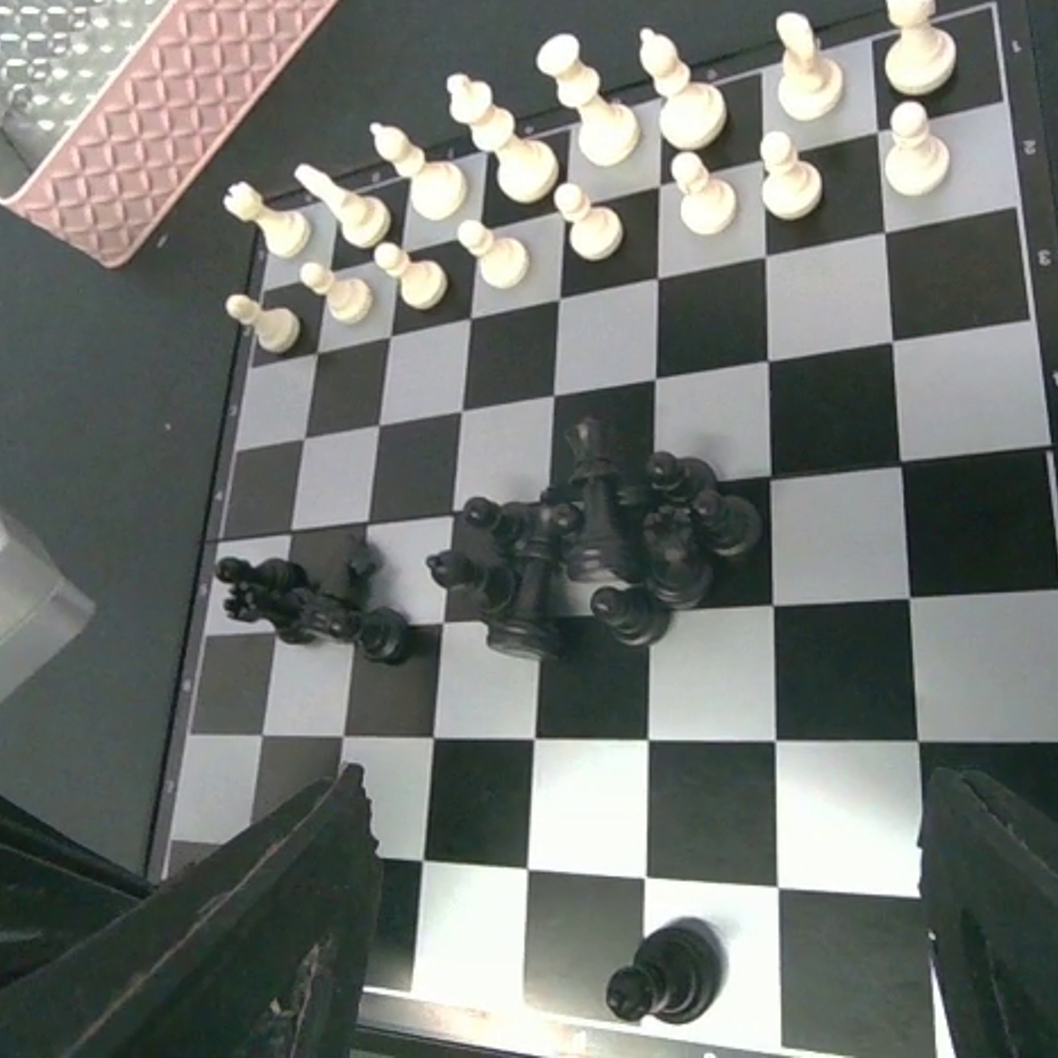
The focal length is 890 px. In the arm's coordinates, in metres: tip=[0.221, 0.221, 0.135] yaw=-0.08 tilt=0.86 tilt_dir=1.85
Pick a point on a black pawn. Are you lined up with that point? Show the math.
Black pawn: at (639, 620)
Spot straight below the gripper: (843, 825)
Error right in the image ≈ -0.043 m
Error up in the image ≈ 0.048 m
Image right, in the arm's axes = (cos(yaw), sin(yaw)) = (cos(-0.08), sin(-0.08)) = (0.997, -0.080)
Image up, in the arm's axes = (-sin(yaw), cos(yaw)) = (0.080, 0.997)
Move = error right × image right + error up × image up = -0.043 × (0.997, -0.080) + 0.048 × (0.080, 0.997) = (-0.039, 0.051) m
New position = tip + move = (0.221, 0.221) + (-0.039, 0.051) = (0.182, 0.272) m
Distance to move = √((-0.039)² + 0.051²) = 0.064 m
Lined up (within 0.02 m)? 0.064 ≥ 0.02, so no
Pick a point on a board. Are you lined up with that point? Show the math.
Board: at (875, 364)
Spot straight below the gripper: (843, 825)
Error right in the image ≈ 0.016 m
Error up in the image ≈ 0.109 m
Image right, in the arm's axes = (cos(yaw), sin(yaw)) = (cos(-0.08), sin(-0.08)) = (0.997, -0.080)
Image up, in the arm's axes = (-sin(yaw), cos(yaw)) = (0.080, 0.997)
Move = error right × image right + error up × image up = 0.016 × (0.997, -0.080) + 0.109 × (0.080, 0.997) = (0.025, 0.107) m
New position = tip + move = (0.221, 0.221) + (0.025, 0.107) = (0.246, 0.328) m
Distance to move = √(0.025² + 0.107²) = 0.110 m
Lined up (within 0.02 m)? 0.110 ≥ 0.02, so no
